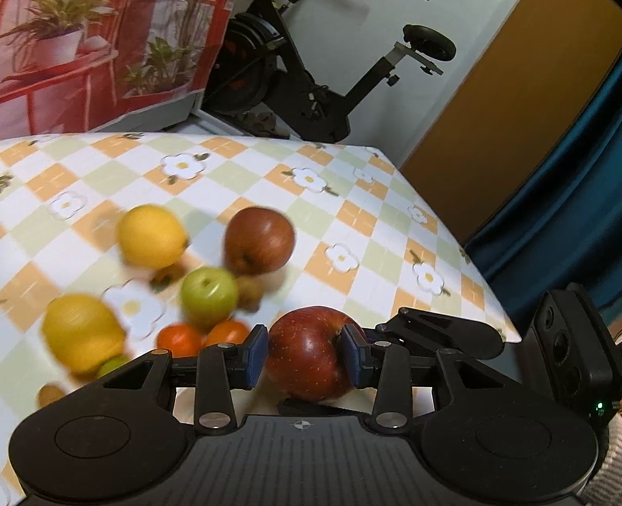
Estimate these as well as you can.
What is the depth value of pixel (227, 261)? Reply in plain English.

It's roughly 0.270 m from the lens.

how far away is pixel (362, 382) from the camera in this shot
Reply in plain English.

It's roughly 0.105 m from the lens.

What is the distance between pixel (463, 61) and pixel (249, 71), measured point to point? Reply in plain English.

Estimated: 0.945 m.

Work out how far pixel (243, 112) is from the camera's viewpoint. Reply in plain English.

The depth is 1.263 m.

In three-dimensional space, how far apart are pixel (227, 261) and pixel (164, 297)? Reply in plain English.

About 0.067 m apart.

how far apart pixel (273, 64) and pixel (243, 112)
Reply in plain English.

That's roughly 0.277 m.

does the camera sit more than 0.35 m from pixel (164, 297)
(Y/N)

N

